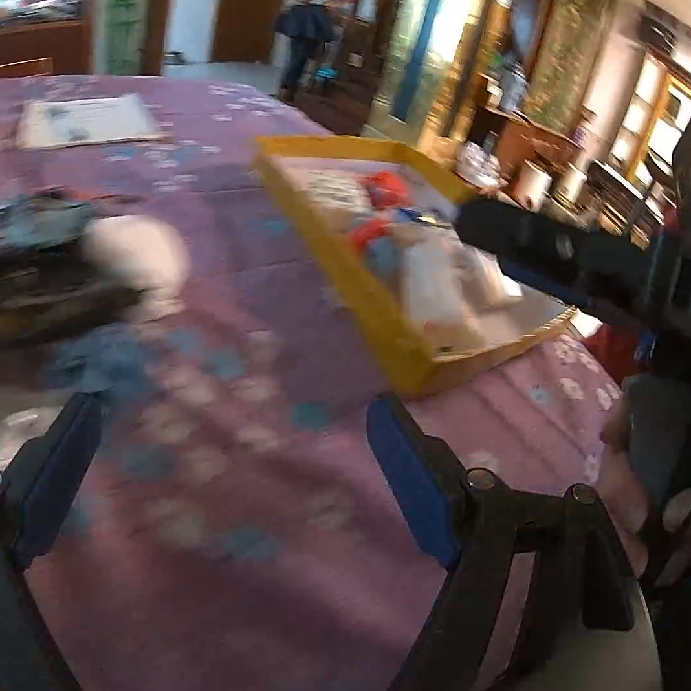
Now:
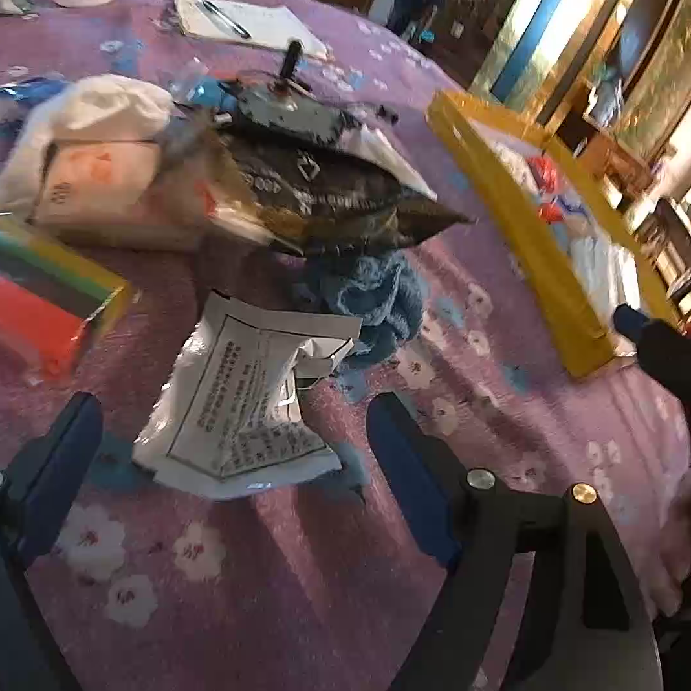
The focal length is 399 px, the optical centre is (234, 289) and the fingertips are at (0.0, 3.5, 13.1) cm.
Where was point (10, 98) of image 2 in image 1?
out of view
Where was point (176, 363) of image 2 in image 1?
out of view
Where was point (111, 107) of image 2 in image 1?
out of view
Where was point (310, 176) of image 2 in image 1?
[33, 281]
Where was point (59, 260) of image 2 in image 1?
out of view
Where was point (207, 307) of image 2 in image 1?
out of view
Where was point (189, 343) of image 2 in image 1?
out of view
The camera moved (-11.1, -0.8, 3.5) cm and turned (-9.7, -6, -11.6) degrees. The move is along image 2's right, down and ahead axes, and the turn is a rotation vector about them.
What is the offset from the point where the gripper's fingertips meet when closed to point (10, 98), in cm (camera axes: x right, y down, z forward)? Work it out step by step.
Match in image 1: out of view, so can't triangulate
Depth ≈ 19.2 cm
Right of the camera ≈ -13.5 cm
Down from the camera ≈ -11.5 cm
From the fingertips = (right, down, depth) - fingertips = (-13.5, -11.5, 19.2) - (0.0, 3.5, 13.1) = (-13.5, -15.0, 6.1) cm
Would closing now pinch that exact spot? no
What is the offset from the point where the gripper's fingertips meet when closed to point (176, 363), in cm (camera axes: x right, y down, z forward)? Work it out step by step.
Match in image 1: out of view, so can't triangulate
Depth ≈ 14.3 cm
Right of the camera = (x - centre x) · depth / focal length = (176 - 234) · 14.3 / 399 = -2.1 cm
Down from the camera = (y - centre y) · depth / focal length = (363 - 289) · 14.3 / 399 = 2.7 cm
From the fingertips = (right, down, depth) - fingertips = (-2.1, 2.7, 14.3) - (0.0, 3.5, 13.1) = (-2.1, -0.8, 1.2) cm
Would closing now pinch that exact spot? maybe
